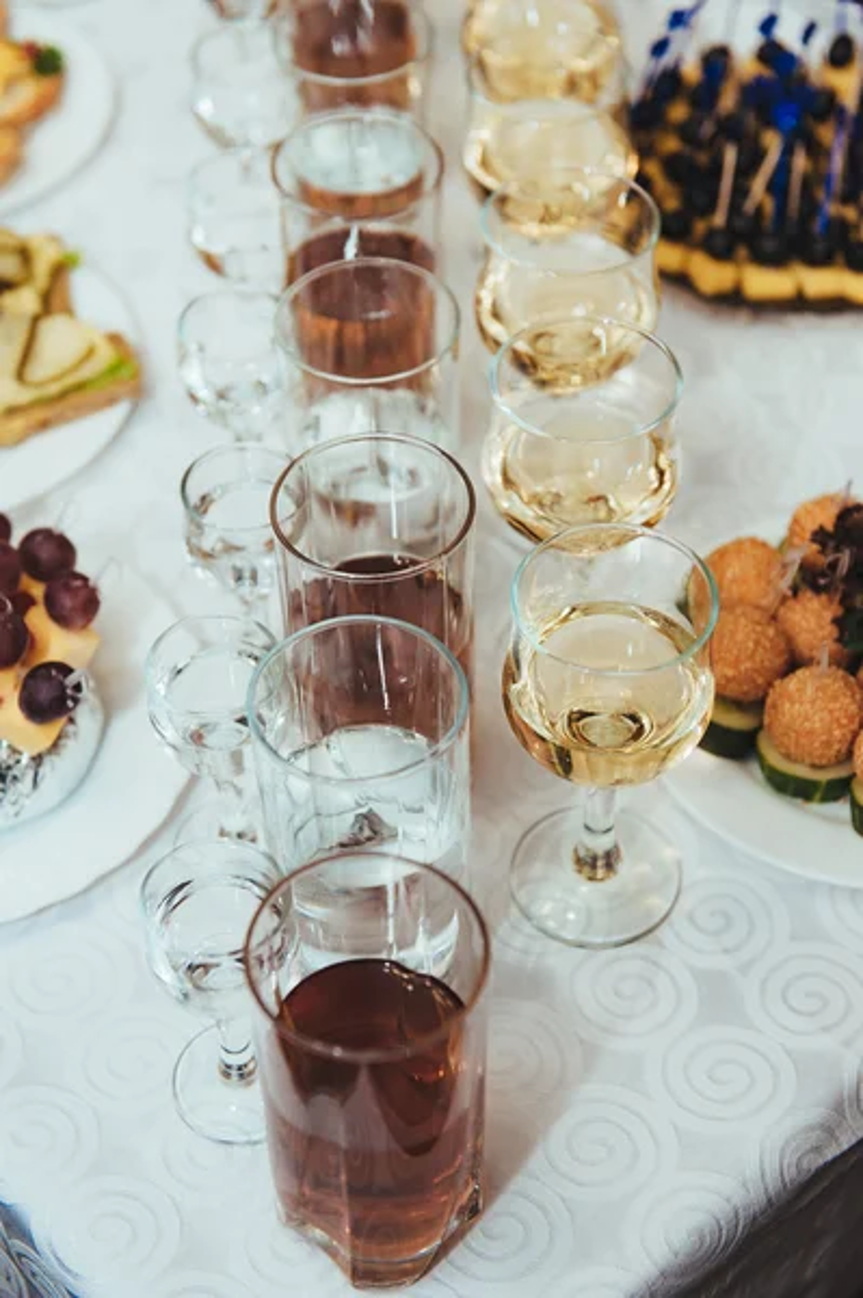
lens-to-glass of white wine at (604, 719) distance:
837 mm
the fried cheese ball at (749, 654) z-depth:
908 mm
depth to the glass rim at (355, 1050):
730 mm
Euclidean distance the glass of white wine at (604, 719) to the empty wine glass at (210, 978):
152 mm
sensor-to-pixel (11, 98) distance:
1213 mm
